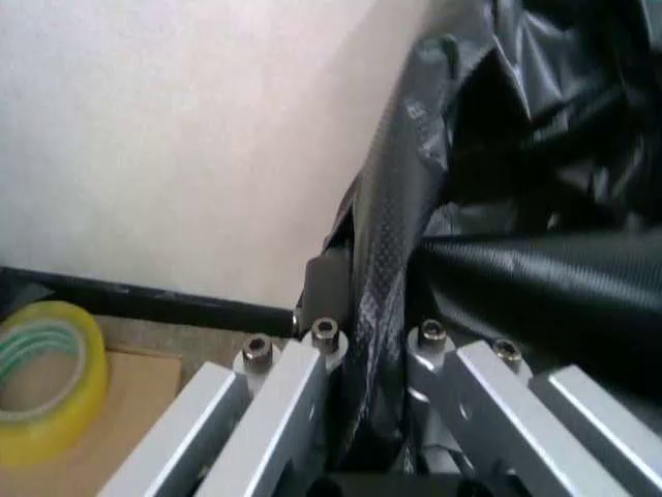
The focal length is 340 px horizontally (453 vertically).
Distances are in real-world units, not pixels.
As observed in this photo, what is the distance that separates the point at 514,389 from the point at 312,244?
0.404m

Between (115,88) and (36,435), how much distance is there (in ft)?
0.859

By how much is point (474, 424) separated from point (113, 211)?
447mm

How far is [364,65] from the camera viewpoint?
13.71 inches

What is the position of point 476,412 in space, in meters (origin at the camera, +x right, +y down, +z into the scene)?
(0.033, 0.027, 0.075)

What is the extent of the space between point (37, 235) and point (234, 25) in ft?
1.054

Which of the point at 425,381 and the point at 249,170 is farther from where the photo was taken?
the point at 249,170

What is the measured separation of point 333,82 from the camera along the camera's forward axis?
0.355 metres

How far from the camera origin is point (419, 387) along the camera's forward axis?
0.305 ft

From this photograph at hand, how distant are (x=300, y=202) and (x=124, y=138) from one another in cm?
20.2

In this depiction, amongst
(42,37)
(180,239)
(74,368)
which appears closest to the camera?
(42,37)

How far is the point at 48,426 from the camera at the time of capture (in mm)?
320

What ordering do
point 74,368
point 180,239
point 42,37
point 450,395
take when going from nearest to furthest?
point 450,395 → point 42,37 → point 74,368 → point 180,239

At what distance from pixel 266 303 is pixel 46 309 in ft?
0.875

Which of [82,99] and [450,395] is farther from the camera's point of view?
[82,99]

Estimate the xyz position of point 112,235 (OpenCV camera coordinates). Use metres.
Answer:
(-0.276, -0.016, 0.423)

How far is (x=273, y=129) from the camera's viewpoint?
375 millimetres

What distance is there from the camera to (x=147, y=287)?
0.478 m

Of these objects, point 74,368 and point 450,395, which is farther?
point 74,368

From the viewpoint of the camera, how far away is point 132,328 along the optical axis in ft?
1.605

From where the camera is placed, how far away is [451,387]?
8.4cm

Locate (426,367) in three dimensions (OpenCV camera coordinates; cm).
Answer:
(2.6, 2.3, 8.9)

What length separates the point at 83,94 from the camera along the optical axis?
0.331m
